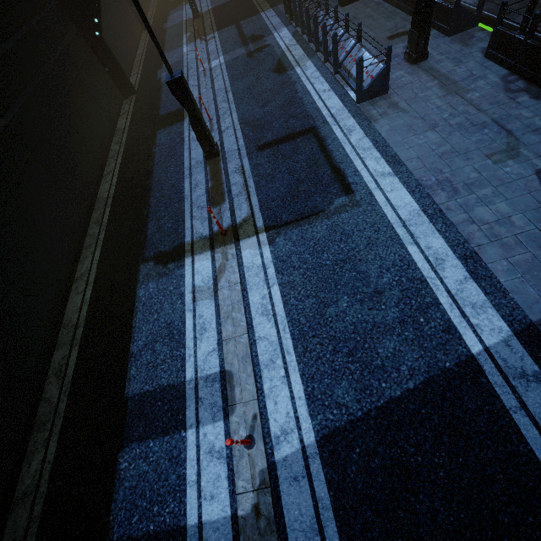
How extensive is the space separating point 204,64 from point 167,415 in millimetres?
16296

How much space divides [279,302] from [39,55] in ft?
38.8

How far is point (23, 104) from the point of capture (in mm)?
7910

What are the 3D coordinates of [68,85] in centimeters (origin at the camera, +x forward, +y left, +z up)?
(1034, 771, 706)

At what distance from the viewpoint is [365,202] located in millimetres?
6555

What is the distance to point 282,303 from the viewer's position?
18.7 ft

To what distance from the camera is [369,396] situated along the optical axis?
441 centimetres

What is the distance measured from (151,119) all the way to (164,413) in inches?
488

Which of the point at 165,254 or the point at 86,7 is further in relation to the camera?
the point at 86,7

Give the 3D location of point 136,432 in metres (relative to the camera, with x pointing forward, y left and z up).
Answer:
(5.08, 2.52, -3.04)

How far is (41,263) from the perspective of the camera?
7.20 meters

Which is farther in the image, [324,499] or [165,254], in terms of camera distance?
[165,254]

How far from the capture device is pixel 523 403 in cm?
388

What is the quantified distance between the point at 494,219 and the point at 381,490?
5.35 meters

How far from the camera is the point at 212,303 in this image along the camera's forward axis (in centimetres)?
621

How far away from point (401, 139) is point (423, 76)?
125 inches

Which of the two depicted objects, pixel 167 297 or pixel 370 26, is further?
pixel 370 26

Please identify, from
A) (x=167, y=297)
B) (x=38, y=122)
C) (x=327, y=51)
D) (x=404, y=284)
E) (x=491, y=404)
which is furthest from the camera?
(x=327, y=51)

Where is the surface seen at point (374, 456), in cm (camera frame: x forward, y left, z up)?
(399, -154, -275)

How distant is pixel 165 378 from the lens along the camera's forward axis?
217 inches

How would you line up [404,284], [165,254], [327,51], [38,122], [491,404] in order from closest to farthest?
1. [491,404]
2. [404,284]
3. [165,254]
4. [38,122]
5. [327,51]

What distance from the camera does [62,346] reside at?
262 inches

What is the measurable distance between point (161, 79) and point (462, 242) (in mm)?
16752
